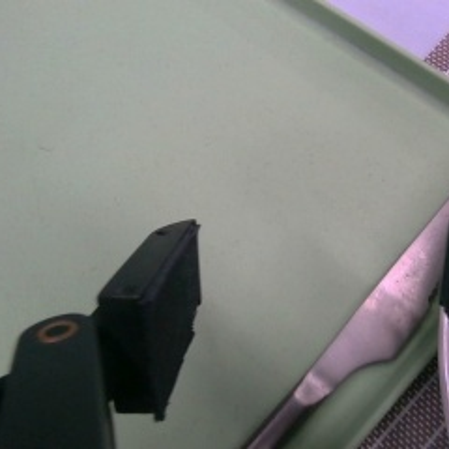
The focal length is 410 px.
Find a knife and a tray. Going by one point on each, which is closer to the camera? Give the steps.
Knife: pixel (371, 339), depth ≈ 15.4 cm
Tray: pixel (96, 122), depth ≈ 20.2 cm
Depths: 15.4 < 20.2
Answer: knife
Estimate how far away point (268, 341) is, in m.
0.161
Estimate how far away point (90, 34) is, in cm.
21.9
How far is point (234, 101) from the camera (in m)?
0.194
